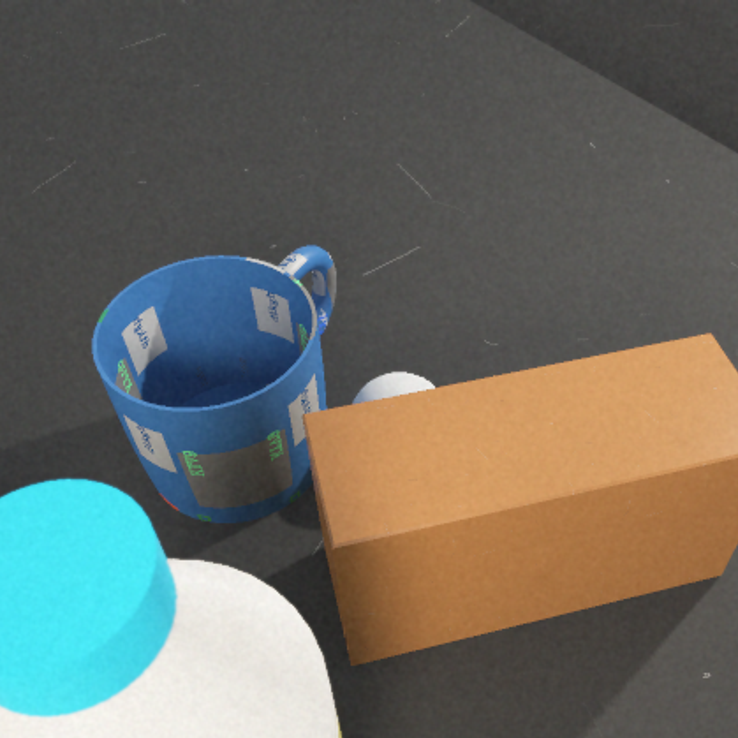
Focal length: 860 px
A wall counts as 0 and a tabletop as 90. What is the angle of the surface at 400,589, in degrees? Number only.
0
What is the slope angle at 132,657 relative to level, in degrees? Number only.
90
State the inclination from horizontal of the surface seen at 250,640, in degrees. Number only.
59
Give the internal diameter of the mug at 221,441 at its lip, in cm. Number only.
7.5
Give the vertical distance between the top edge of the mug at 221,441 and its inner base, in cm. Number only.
6.7
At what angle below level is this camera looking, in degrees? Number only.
47
